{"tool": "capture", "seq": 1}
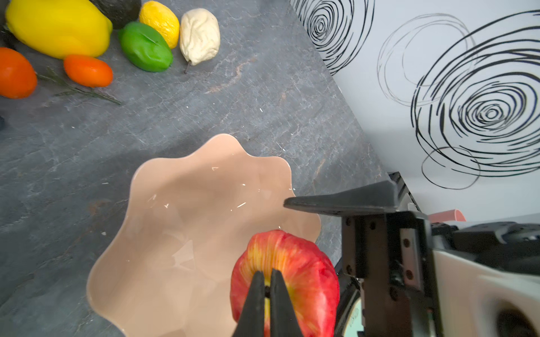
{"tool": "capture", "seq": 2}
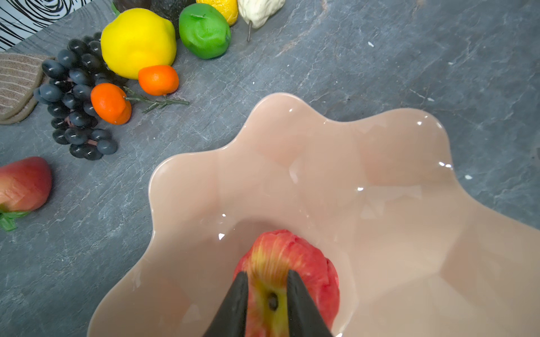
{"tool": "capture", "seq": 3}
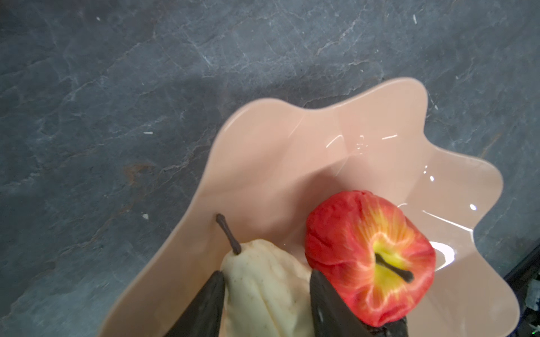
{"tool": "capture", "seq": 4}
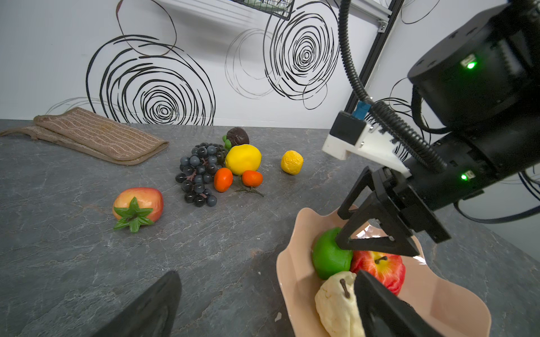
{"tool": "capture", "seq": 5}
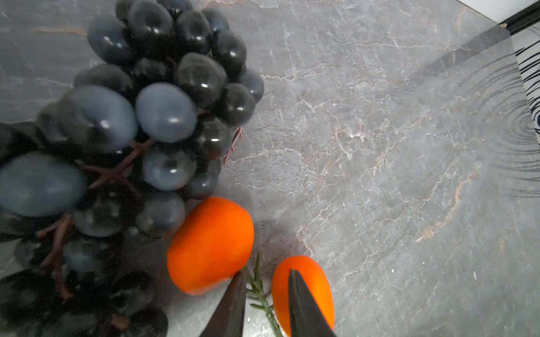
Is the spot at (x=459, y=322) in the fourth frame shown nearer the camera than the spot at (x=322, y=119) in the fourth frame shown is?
yes
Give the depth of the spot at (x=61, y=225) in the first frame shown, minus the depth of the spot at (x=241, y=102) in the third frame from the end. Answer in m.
0.044 metres
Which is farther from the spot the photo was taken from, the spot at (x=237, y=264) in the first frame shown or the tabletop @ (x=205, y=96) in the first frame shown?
the tabletop @ (x=205, y=96) in the first frame shown
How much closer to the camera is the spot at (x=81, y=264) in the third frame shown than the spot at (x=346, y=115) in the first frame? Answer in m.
0.443 metres
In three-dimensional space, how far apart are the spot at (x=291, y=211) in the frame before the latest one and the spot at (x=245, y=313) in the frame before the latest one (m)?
0.188 metres
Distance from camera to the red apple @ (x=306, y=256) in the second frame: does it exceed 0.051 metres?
yes
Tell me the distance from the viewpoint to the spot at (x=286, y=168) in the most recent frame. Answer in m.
0.145 metres
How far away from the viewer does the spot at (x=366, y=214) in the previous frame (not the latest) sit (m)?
0.200 metres
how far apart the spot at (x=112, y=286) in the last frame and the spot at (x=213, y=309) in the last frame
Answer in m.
0.054 metres
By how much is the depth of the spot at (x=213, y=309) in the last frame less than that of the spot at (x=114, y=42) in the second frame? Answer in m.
0.099 metres
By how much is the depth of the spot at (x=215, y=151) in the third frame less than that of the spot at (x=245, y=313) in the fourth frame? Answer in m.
0.145 metres
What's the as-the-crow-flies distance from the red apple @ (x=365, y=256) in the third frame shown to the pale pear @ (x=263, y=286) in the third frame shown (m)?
0.056 metres
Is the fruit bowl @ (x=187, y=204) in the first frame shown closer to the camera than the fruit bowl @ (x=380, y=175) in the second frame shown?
no
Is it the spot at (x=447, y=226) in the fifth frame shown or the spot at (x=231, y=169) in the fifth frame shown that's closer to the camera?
the spot at (x=231, y=169) in the fifth frame shown
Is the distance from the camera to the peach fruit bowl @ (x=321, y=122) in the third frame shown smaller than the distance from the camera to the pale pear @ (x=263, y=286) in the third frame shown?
no
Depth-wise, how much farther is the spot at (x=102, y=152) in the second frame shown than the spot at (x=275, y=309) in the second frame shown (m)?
0.126 metres
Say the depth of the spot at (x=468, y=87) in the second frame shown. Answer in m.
0.188 metres
